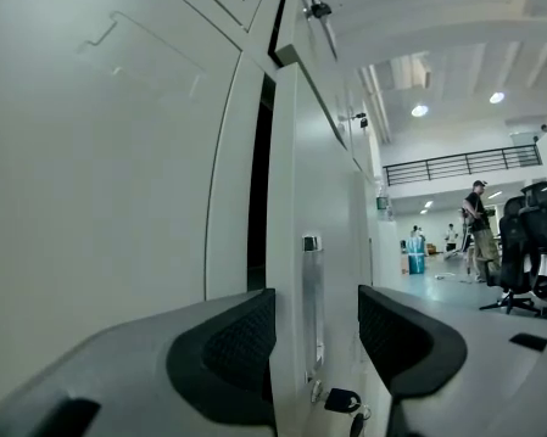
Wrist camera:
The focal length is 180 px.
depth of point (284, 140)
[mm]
129 mm
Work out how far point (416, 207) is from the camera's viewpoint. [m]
4.680 m
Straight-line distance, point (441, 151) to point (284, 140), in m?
6.502 m
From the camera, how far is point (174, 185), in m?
0.086 m
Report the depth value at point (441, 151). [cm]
386.2 cm
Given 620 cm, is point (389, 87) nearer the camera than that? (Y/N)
Y
